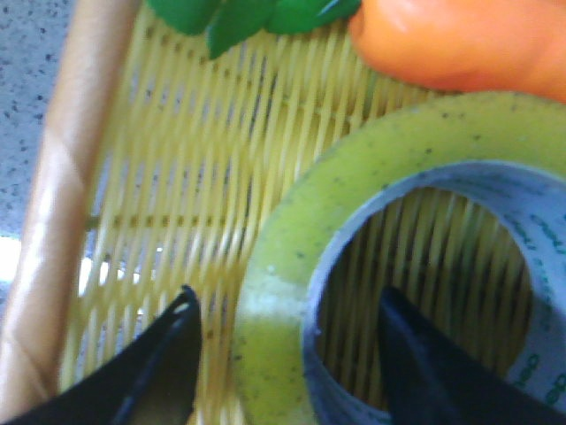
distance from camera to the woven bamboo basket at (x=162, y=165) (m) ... 0.115
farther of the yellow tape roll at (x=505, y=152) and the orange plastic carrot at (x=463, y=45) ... orange plastic carrot
